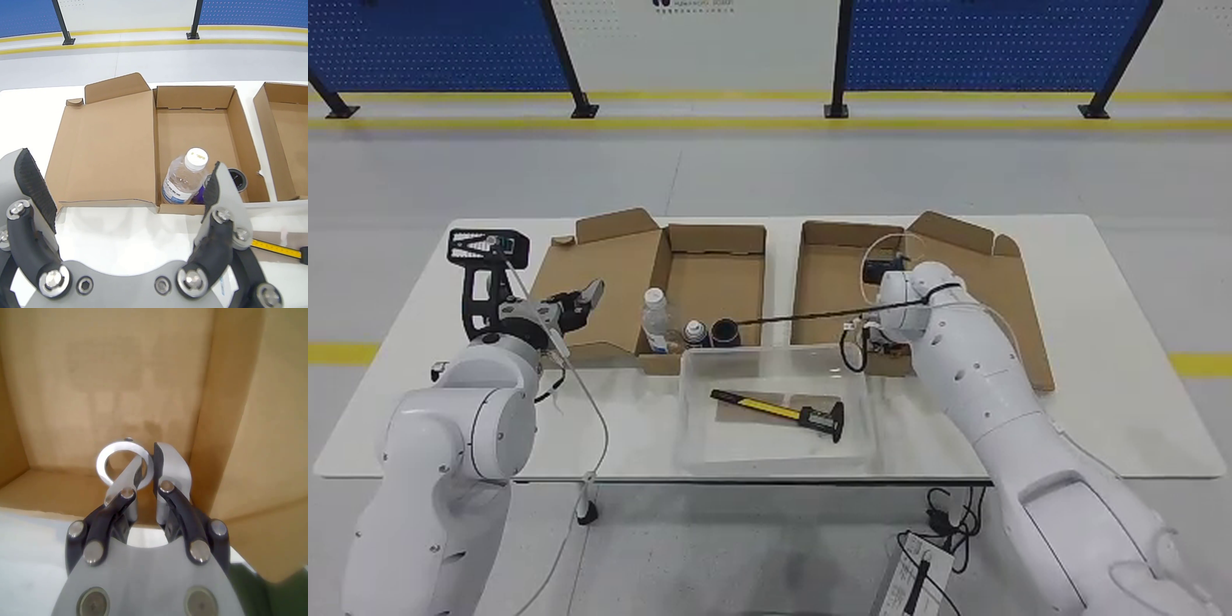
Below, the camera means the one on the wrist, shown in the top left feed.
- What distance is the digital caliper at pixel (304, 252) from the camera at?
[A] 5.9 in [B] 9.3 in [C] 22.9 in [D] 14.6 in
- [D] 14.6 in
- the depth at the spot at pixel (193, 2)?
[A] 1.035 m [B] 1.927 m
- [B] 1.927 m
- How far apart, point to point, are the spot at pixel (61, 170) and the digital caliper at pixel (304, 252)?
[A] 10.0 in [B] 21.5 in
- [B] 21.5 in
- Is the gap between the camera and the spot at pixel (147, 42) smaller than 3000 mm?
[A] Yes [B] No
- [A] Yes
